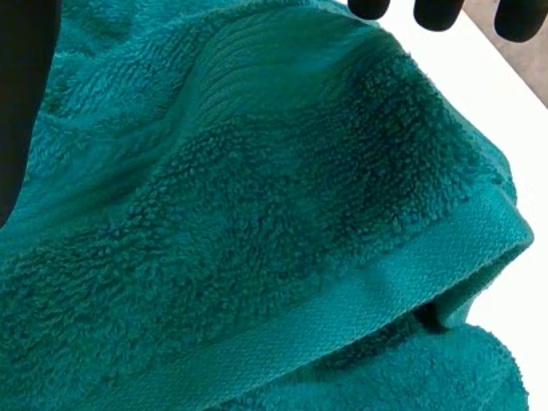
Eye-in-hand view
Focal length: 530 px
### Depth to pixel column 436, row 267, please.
13.6 cm

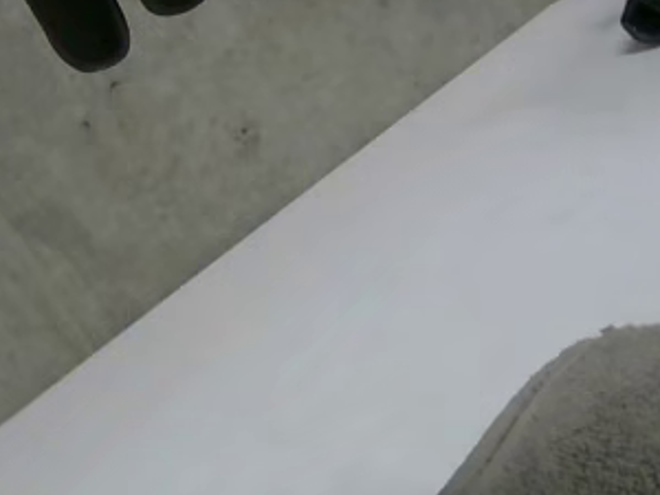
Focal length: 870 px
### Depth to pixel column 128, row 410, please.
56.7 cm

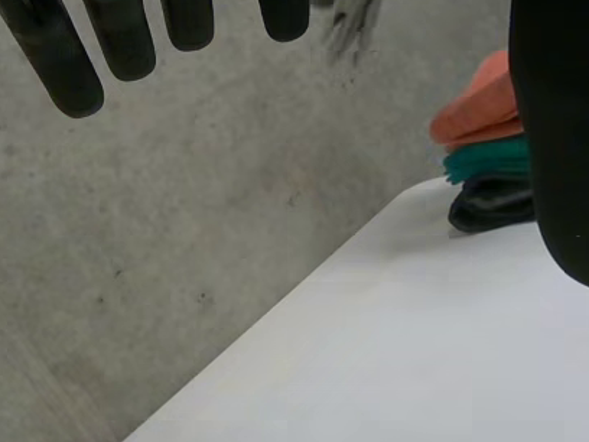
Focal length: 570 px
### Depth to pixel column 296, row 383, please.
57.0 cm

